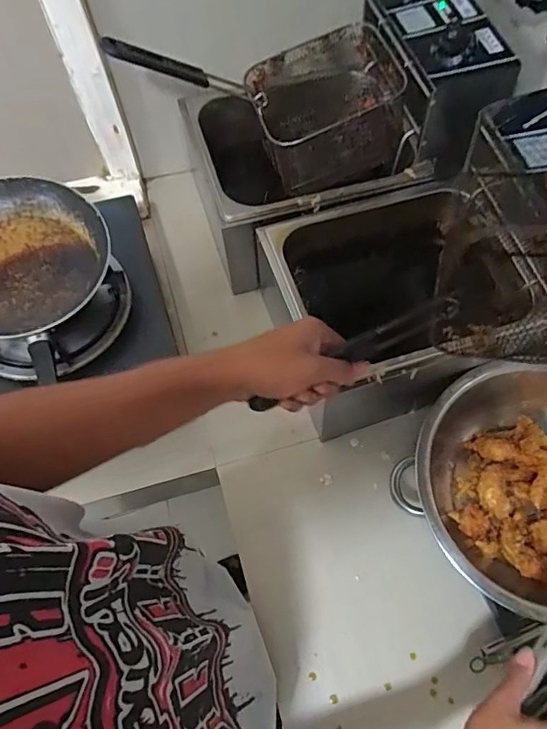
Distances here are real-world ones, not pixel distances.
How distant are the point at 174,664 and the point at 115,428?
7.24 inches

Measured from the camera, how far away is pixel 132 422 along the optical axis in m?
0.397

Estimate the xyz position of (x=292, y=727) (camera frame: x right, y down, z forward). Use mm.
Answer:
(23, 439, 531)

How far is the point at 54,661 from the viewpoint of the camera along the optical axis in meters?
0.203

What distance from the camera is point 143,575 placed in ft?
1.143

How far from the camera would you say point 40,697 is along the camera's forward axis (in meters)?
0.187

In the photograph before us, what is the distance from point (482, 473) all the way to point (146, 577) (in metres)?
0.487

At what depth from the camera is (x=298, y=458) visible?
705 mm

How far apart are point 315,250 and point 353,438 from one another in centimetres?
28.1

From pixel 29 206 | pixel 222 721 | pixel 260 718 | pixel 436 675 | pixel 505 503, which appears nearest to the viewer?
pixel 222 721

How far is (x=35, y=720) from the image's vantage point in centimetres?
18.3

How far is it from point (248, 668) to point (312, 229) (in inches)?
22.39

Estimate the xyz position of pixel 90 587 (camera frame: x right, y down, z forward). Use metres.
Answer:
(-0.102, 0.126, 0.265)

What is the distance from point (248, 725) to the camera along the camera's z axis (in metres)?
0.383

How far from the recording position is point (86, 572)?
26.2 centimetres

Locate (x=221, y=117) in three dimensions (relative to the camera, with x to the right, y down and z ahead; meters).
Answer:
(-0.080, -0.393, 0.883)

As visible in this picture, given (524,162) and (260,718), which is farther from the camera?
(524,162)

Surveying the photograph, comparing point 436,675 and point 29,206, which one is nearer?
point 436,675

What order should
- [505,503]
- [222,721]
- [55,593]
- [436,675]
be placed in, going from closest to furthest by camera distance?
[55,593], [222,721], [436,675], [505,503]

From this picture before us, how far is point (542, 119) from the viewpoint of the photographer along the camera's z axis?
2.129ft

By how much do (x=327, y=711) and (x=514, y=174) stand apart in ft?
2.382

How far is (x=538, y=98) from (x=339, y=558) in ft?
2.104

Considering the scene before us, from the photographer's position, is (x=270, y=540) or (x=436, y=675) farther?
(x=270, y=540)
